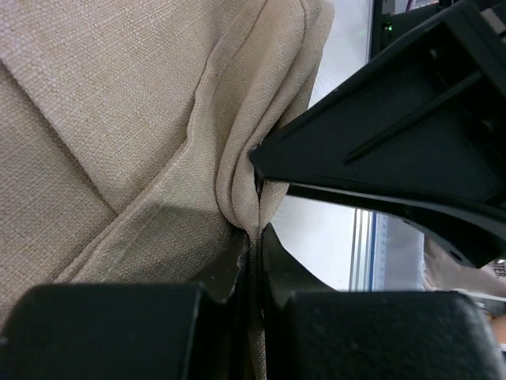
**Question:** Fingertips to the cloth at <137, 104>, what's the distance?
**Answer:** ~7.6 cm

